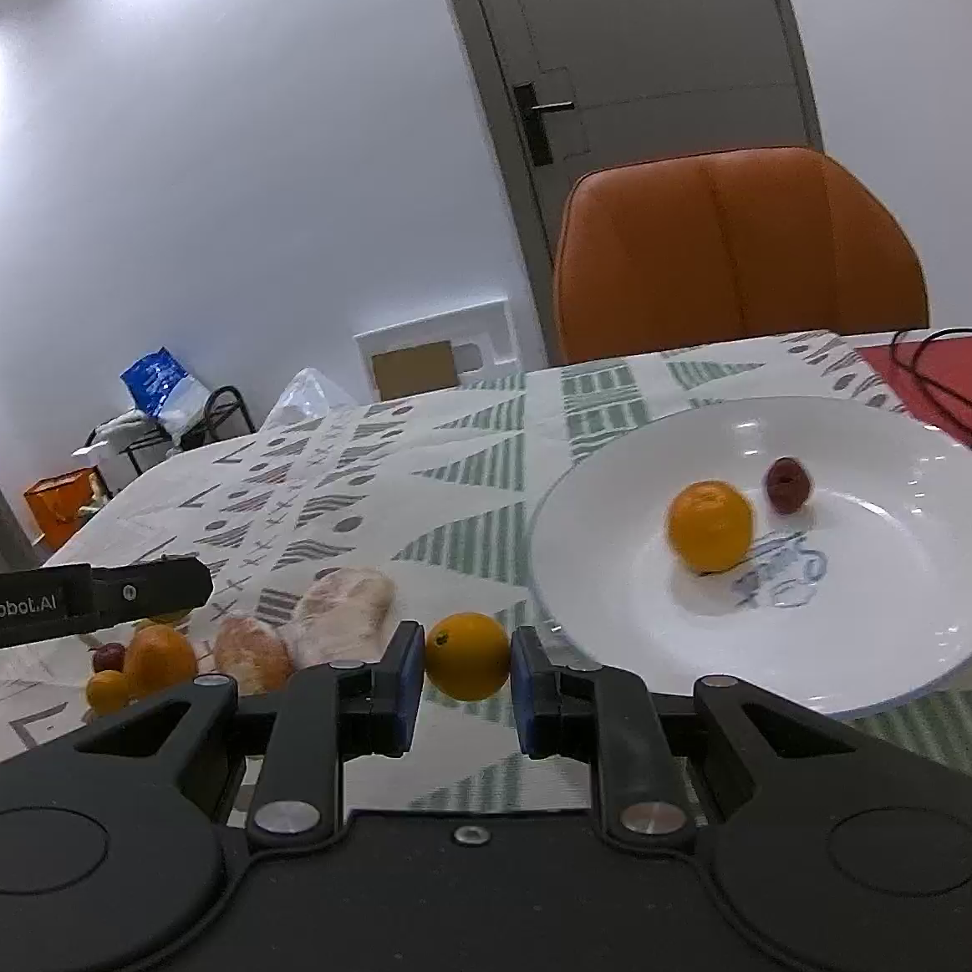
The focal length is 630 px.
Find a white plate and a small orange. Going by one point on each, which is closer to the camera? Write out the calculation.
White plate: pixel (864, 594), depth ≈ 21.1 cm
Small orange: pixel (711, 519), depth ≈ 24.0 cm
Comparison: 21.1 < 24.0
Closer: white plate
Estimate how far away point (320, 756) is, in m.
0.07
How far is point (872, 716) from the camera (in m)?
0.17
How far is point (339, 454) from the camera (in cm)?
49.5
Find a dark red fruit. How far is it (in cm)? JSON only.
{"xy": [786, 481], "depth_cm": 26.1}
